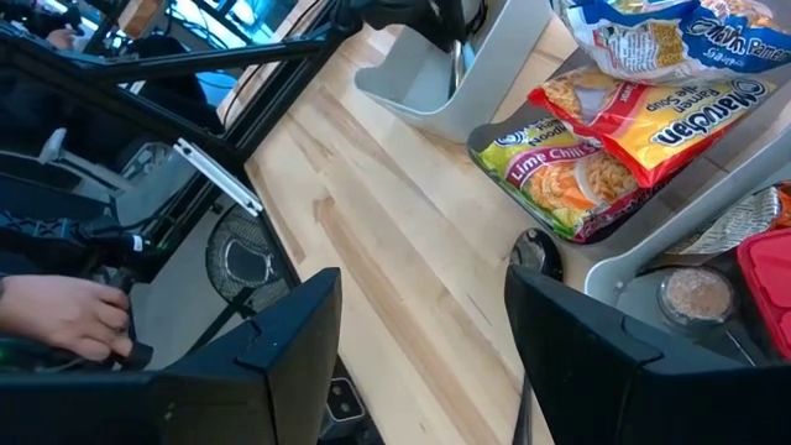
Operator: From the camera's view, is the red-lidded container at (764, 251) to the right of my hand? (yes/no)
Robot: yes
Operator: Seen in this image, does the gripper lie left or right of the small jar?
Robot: left
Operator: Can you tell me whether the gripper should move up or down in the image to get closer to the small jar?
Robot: down
